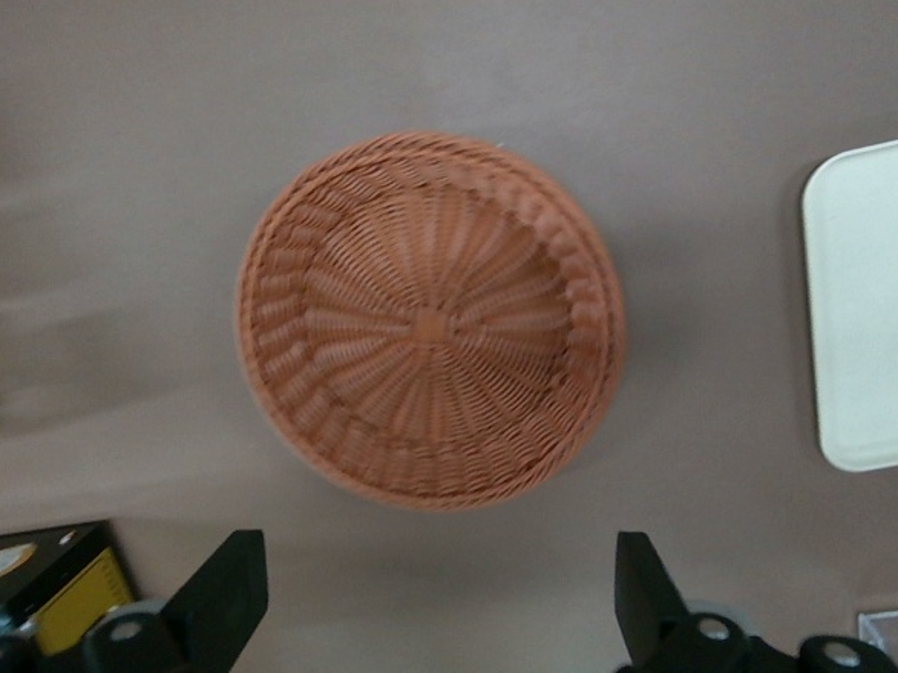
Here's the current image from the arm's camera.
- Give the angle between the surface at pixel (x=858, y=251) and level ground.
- 1 degree
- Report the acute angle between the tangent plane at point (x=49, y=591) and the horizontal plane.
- 89 degrees
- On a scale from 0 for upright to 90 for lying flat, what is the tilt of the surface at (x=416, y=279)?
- 88 degrees
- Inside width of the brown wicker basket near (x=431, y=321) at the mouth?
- 273 millimetres
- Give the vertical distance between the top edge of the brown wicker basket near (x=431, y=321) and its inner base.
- 49 millimetres
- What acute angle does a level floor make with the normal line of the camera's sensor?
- 72 degrees
